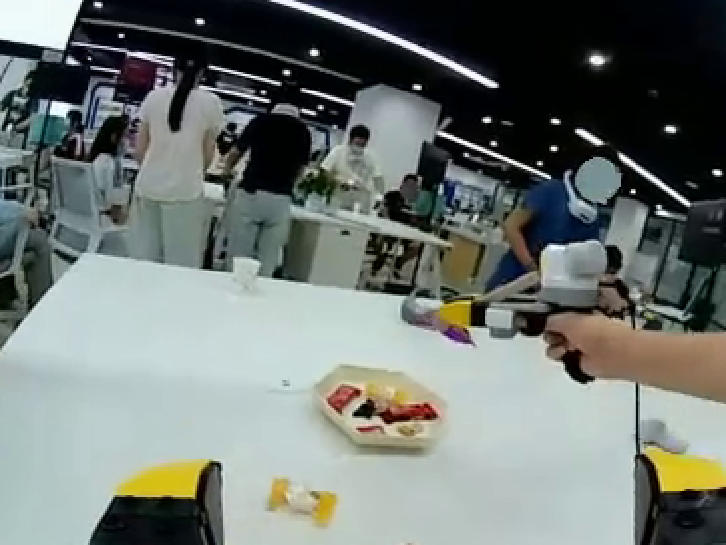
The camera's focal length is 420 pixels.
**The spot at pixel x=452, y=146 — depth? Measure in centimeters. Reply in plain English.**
It's about 562 cm away.

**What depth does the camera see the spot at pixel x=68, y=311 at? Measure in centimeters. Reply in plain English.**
Around 66 cm.

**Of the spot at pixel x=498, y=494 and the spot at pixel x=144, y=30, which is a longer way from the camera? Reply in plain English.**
That would be the spot at pixel x=144, y=30.

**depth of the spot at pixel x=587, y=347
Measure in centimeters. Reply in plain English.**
Around 39 cm.

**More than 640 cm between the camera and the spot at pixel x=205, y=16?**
No.

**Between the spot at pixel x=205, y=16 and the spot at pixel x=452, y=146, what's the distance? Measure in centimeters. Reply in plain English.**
I get 391 cm.

